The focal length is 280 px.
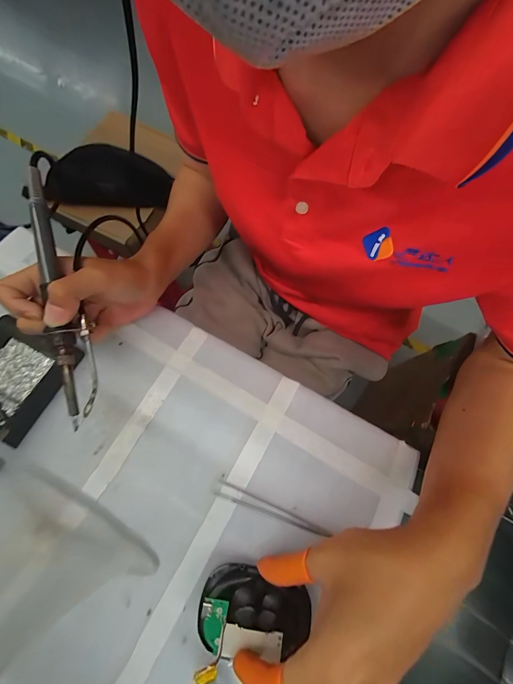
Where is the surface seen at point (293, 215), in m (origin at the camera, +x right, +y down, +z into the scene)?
(0.035, -0.120, 0.263)

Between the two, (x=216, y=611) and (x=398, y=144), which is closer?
(x=398, y=144)

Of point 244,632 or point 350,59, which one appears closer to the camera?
point 350,59

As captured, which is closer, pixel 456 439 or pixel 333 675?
pixel 333 675

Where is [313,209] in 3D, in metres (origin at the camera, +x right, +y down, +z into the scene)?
(0.051, -0.118, 0.248)

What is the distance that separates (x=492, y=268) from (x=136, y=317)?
31.5cm

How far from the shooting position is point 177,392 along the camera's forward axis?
283 millimetres

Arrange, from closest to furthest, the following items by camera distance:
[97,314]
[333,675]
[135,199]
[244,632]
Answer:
[333,675]
[244,632]
[97,314]
[135,199]

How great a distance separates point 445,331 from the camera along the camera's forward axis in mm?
729

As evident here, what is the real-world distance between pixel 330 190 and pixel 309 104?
58mm

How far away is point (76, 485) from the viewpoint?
248 mm

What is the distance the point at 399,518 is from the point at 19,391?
1.226ft

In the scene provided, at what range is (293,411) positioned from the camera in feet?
0.928

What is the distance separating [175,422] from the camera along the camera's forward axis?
27.5 centimetres

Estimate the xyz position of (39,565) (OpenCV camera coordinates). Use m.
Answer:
(-0.170, 0.175, 0.218)

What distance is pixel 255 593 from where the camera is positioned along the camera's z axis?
21.4cm

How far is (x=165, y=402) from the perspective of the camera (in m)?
0.279

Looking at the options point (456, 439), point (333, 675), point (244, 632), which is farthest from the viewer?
point (456, 439)

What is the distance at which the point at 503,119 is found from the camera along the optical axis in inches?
5.17

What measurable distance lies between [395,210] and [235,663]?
33.6cm

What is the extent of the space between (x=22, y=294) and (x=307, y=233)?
0.254 meters

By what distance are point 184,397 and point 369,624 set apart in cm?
21.2

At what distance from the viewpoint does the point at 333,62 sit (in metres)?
0.157
